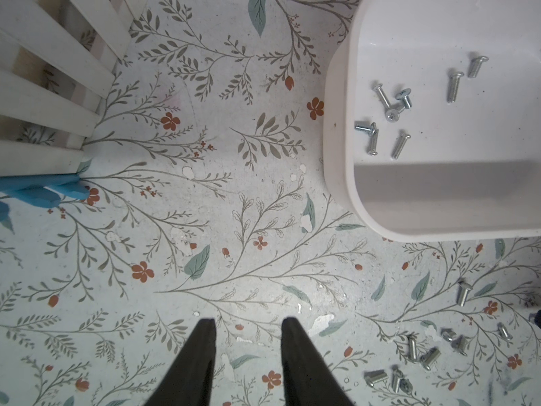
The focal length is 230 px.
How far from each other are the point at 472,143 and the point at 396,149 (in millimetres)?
75

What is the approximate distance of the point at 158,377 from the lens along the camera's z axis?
21.3cm

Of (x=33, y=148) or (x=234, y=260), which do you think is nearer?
(x=33, y=148)

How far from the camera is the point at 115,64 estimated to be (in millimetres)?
175

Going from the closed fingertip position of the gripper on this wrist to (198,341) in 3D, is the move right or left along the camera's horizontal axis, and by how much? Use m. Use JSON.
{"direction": "left", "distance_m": 0.018}

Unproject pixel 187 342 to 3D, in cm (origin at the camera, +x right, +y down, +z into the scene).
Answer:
(-2.9, 4.5, 7.7)

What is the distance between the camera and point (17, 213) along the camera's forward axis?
0.176 m

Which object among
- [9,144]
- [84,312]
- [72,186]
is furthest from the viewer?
[84,312]

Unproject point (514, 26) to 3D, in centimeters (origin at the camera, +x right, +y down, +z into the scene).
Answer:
(19.5, -13.3, 19.8)

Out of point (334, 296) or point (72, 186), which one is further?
point (334, 296)

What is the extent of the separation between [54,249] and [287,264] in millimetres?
205

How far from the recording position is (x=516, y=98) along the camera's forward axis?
22.6 cm

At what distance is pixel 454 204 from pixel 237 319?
234 millimetres

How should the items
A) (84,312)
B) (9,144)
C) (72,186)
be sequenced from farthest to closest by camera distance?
(84,312) → (72,186) → (9,144)

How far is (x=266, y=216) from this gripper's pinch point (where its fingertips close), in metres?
0.122

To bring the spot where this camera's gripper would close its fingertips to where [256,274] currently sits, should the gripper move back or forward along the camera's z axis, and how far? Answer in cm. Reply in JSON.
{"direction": "forward", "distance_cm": 12.1}

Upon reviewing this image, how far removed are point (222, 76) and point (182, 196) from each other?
103mm

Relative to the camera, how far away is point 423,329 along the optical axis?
250 millimetres

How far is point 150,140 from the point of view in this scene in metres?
0.187

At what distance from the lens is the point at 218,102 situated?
0.633 ft

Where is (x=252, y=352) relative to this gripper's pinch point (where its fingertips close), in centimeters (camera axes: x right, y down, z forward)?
(-1.2, 8.8, 12.9)

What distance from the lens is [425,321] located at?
24.9 cm

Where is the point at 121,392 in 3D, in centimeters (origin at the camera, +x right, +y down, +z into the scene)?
(-14.3, 17.0, 20.9)

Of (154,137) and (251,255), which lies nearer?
(154,137)

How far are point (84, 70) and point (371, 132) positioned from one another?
22.1 centimetres

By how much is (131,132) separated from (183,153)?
0.146 feet

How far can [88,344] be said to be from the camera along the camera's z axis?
199mm
